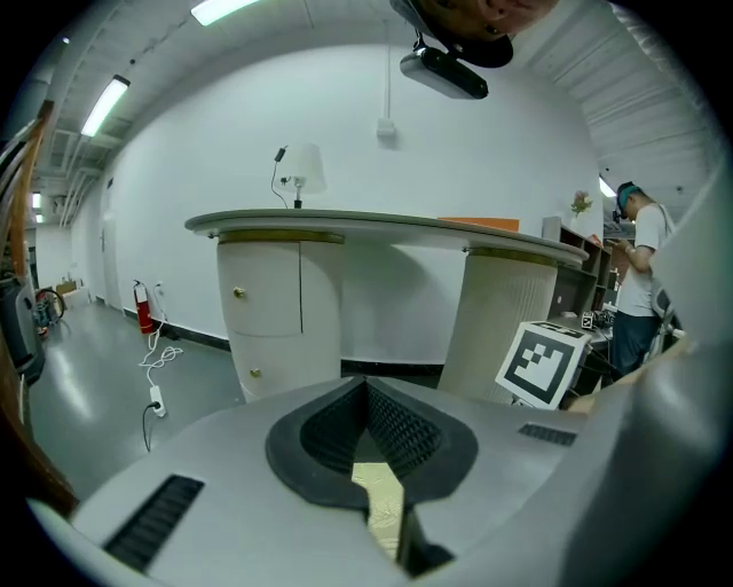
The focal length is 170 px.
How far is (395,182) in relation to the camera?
749 millimetres

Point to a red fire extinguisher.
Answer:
[143,308]

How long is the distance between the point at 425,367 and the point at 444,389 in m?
0.426

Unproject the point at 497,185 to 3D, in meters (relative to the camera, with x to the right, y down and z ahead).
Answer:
(0.722, -0.591, 0.719)

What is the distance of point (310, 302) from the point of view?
41.6 cm

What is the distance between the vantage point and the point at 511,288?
35.4cm

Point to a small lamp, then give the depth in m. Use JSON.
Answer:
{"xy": [300, 173], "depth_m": 0.534}

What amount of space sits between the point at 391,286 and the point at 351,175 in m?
0.577

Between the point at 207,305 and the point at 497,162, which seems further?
the point at 207,305

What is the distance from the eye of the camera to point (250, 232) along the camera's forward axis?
12.74 inches

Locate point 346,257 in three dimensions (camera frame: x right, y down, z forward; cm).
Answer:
(-9.1, -17.3, 82.2)

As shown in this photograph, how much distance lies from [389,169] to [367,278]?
21.72 inches

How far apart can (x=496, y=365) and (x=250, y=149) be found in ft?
4.798

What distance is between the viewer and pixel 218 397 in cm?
62.5

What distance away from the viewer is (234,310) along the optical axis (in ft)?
1.183

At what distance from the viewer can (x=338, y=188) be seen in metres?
0.762

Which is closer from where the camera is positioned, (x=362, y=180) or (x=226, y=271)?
(x=226, y=271)

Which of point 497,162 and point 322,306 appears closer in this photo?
point 322,306

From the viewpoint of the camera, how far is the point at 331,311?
48.3 centimetres
